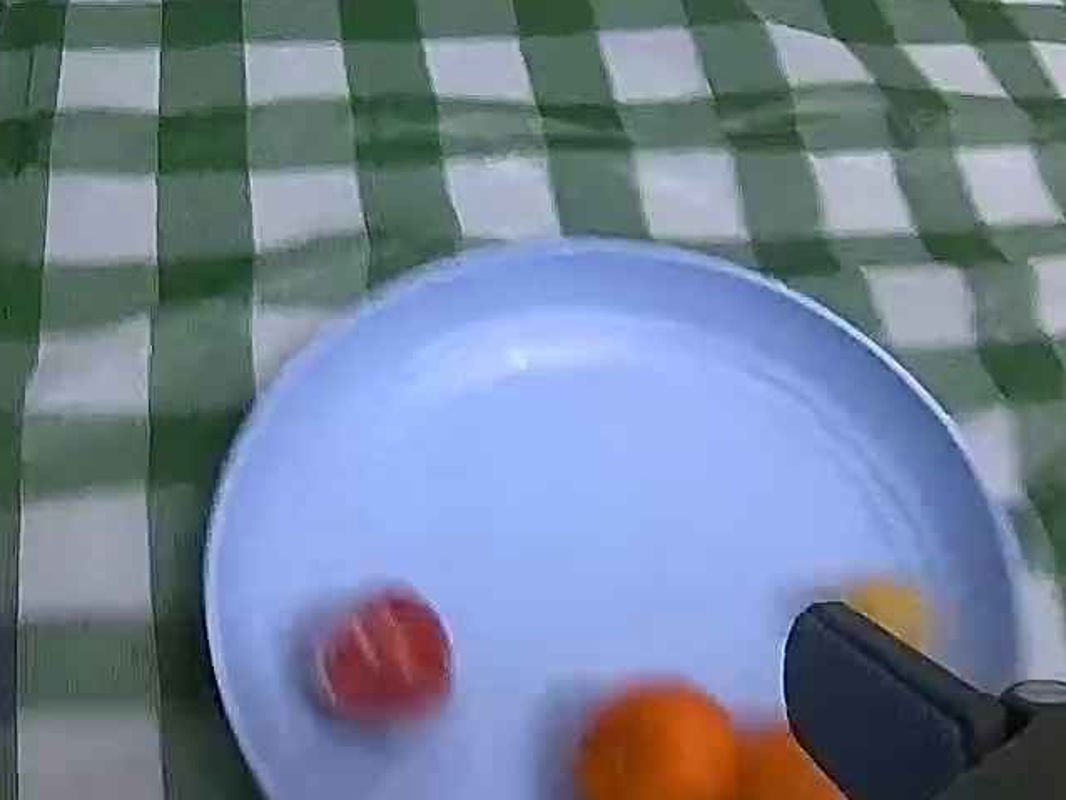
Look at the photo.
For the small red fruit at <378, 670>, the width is 3.0 cm.
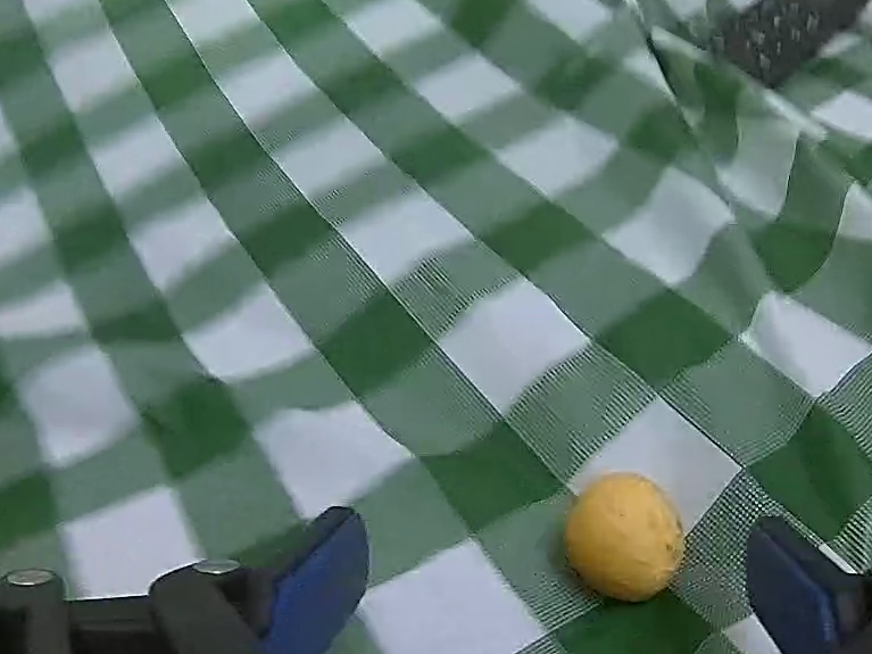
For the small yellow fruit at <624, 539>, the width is 2.6 cm.
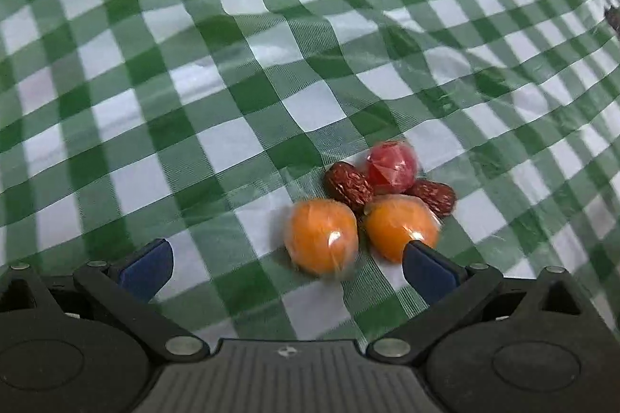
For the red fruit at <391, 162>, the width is 3.1 cm.
